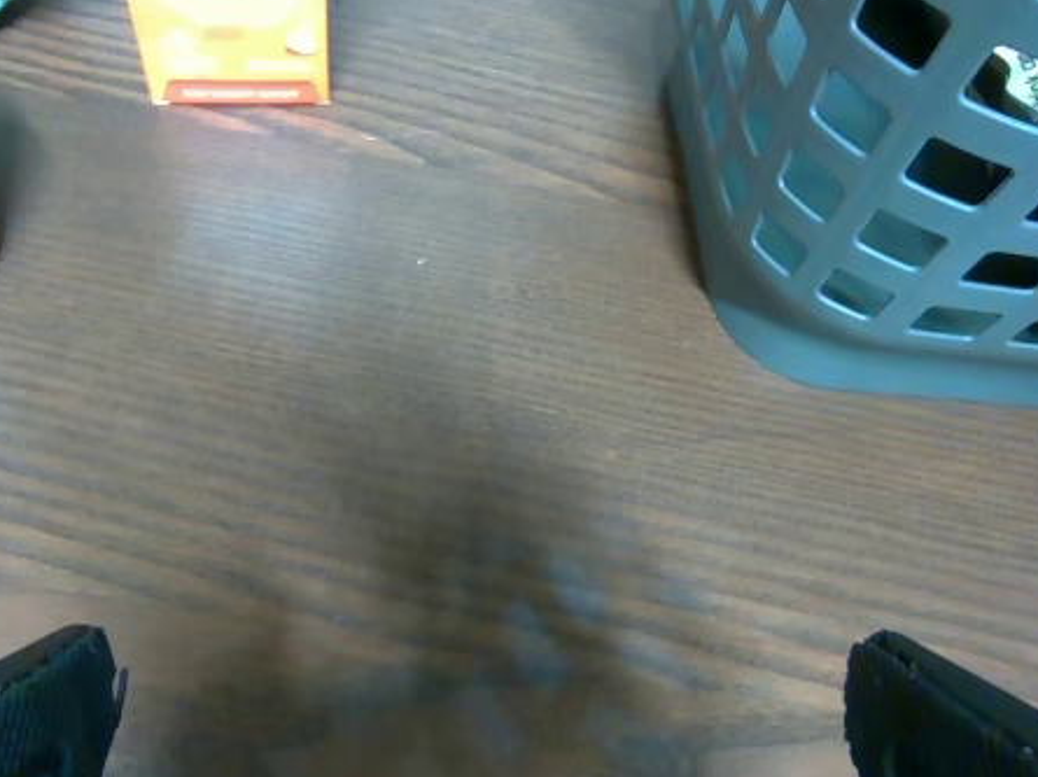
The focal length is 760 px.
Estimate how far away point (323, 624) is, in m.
0.192
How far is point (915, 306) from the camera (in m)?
0.228
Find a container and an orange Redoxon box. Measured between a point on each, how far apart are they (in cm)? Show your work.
Container: pixel (910, 250), depth ≈ 21.5 cm
Orange Redoxon box: pixel (232, 36), depth ≈ 27.0 cm
Difference across the image ≈ 23.0 cm
Depth difference = 27.0 − 21.5 = 5.5 cm
Total distance = √(difference across the image² + depth difference²) = √(23.0² + 5.5²) = 23.6 cm
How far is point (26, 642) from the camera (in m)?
0.179
